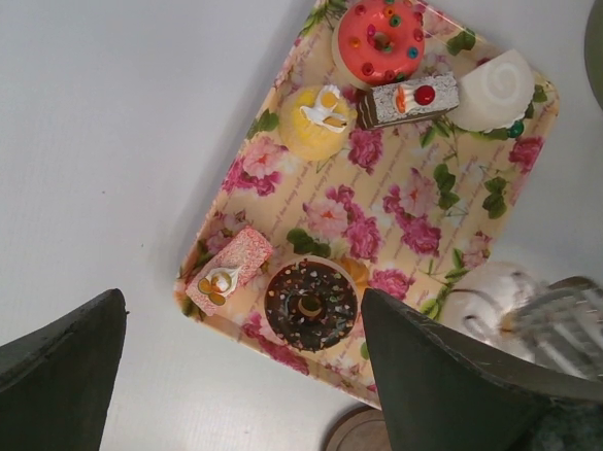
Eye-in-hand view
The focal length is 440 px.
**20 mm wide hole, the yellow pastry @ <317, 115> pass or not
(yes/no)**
No

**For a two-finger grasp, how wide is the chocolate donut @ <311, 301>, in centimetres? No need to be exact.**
7 cm

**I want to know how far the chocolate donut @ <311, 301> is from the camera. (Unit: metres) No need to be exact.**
0.31 m

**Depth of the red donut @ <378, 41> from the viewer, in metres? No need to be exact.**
0.32 m

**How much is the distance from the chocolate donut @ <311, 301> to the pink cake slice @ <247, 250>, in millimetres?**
57 mm

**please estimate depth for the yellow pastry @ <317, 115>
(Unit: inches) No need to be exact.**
12 in

